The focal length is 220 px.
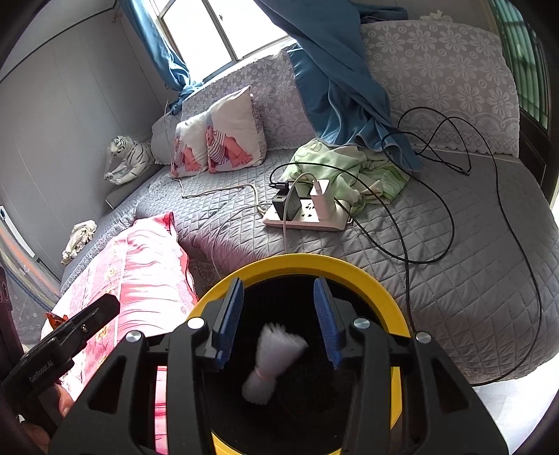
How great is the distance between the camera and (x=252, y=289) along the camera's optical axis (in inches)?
11.27

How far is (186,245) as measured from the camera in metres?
0.676

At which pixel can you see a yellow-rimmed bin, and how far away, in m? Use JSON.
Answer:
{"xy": [367, 280], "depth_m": 0.211}

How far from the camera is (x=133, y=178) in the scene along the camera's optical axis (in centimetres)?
180.3

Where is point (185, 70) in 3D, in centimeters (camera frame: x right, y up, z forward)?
(-82.2, 137.2, 137.4)

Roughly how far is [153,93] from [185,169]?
1.766 m

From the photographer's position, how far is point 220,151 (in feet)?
3.192

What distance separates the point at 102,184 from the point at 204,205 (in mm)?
1980

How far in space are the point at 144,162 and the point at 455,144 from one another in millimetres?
2470

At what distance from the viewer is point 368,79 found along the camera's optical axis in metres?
0.489

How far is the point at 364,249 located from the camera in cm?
36.2

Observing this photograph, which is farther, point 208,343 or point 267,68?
point 267,68

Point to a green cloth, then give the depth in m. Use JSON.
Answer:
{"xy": [351, 168], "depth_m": 0.481}

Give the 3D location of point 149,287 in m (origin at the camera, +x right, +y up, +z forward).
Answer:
(-0.252, -0.116, 0.352)

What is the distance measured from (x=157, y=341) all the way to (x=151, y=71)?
2824 mm

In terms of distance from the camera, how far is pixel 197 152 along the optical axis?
3.760 feet

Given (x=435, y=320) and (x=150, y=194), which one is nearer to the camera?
(x=435, y=320)

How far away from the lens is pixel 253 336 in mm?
276
